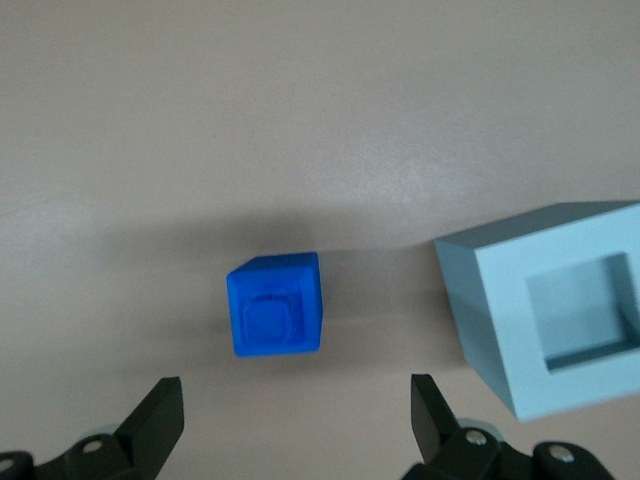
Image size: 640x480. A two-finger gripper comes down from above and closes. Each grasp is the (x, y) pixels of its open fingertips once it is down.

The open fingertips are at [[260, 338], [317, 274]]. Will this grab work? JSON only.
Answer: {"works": false, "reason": "too_narrow"}

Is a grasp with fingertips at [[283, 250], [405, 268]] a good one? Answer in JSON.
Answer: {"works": false, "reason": "finger_hits_object"}

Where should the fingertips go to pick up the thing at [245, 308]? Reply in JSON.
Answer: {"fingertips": [[222, 306], [337, 296]]}

